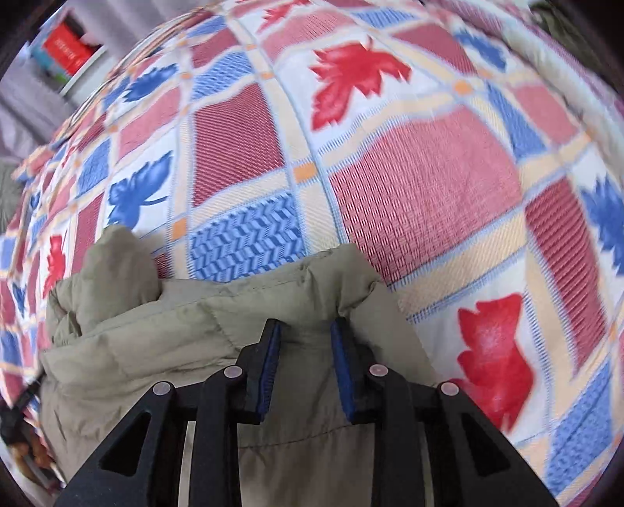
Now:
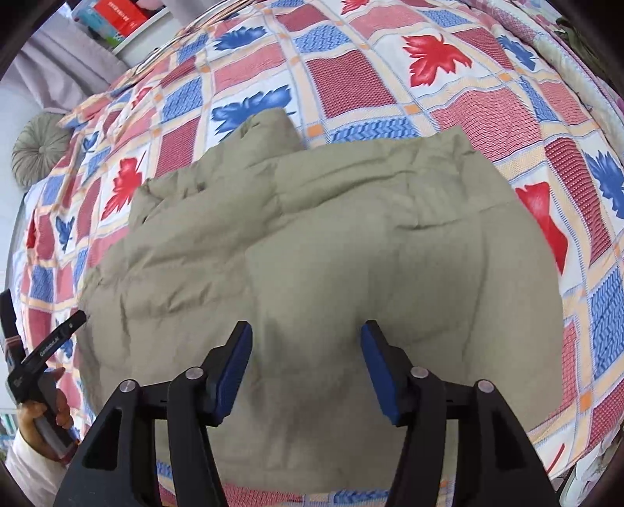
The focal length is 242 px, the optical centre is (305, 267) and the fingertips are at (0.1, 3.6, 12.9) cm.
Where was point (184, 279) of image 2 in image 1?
[85, 416]
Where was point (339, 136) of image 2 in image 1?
[199, 241]
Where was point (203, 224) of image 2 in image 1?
[83, 382]
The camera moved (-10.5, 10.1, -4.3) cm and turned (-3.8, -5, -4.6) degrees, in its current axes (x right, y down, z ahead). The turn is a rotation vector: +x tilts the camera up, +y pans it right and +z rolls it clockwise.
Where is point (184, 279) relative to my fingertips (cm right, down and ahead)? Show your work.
Match in image 1: (85, 416)
Lens distortion: too large to triangulate
Estimated depth ~ 17.3 cm
Right of the camera ~ -9.5 cm
Down from the camera ~ 0.9 cm
From the fingertips = (right, down, depth) - fingertips = (-9.5, 0.9, 17.3) - (0.1, 3.6, 12.9) = (-9.6, -2.7, 4.4) cm
Would closing now pinch that exact spot? no
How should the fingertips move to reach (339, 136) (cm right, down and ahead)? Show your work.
Match in image 1: (199, 241)
Lens distortion: too large to triangulate
Estimated depth ~ 23.4 cm
Right of the camera ~ 3.8 cm
Down from the camera ~ -14.3 cm
From the fingertips = (right, down, depth) - fingertips = (3.8, -14.3, 23.4) - (0.1, 3.6, 12.9) = (3.7, -17.9, 10.5) cm
Would closing now pinch that exact spot? no
